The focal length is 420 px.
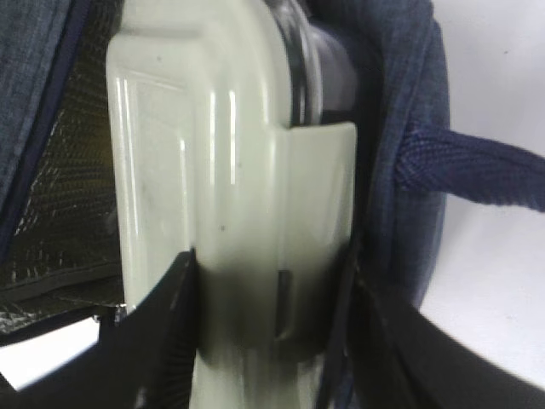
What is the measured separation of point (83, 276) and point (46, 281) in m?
0.017

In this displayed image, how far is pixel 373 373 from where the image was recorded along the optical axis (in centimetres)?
7.9

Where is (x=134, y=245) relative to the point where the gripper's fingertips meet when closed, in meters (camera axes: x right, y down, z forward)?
(-0.053, -0.004, 0.041)

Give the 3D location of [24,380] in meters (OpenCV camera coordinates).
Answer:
(-0.231, 0.177, 0.388)

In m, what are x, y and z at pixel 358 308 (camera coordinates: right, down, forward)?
(0.018, 0.026, 0.090)

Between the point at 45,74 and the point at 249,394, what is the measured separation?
0.136 metres

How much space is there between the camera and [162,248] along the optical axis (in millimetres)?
141

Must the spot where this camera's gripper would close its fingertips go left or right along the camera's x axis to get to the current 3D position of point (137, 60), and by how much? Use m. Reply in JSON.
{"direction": "left", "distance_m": 0.040}

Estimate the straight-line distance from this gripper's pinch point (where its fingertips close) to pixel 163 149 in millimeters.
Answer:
50

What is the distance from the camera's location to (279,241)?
3.68 inches

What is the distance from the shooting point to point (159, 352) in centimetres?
7.1

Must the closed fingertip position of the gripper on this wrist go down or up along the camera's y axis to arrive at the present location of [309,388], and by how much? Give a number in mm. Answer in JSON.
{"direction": "down", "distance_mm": 27}

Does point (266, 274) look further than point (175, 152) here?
No

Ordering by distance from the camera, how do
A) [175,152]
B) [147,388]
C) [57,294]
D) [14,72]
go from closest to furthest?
[147,388] → [175,152] → [14,72] → [57,294]

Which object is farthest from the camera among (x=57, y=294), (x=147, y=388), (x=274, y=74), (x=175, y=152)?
(x=57, y=294)

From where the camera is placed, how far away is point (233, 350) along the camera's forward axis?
0.104 meters

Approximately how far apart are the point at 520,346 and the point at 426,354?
18.1 centimetres

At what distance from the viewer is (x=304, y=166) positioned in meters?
0.091

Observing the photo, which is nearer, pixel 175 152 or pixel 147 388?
pixel 147 388

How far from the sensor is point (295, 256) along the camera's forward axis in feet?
0.315

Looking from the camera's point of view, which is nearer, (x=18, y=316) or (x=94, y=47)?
(x=94, y=47)

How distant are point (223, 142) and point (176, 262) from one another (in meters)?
0.034

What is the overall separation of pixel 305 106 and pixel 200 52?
27mm

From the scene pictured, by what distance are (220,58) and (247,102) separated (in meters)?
0.012

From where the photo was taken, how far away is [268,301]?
97mm

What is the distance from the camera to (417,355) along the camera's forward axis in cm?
6.9

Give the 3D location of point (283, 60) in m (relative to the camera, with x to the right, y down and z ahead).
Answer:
(0.002, -0.027, 0.088)
